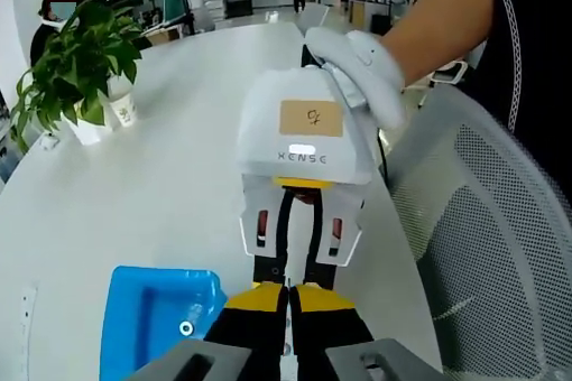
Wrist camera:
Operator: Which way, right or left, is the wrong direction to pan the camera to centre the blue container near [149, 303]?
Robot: Right
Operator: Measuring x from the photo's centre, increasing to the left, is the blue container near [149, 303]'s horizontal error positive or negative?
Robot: Positive
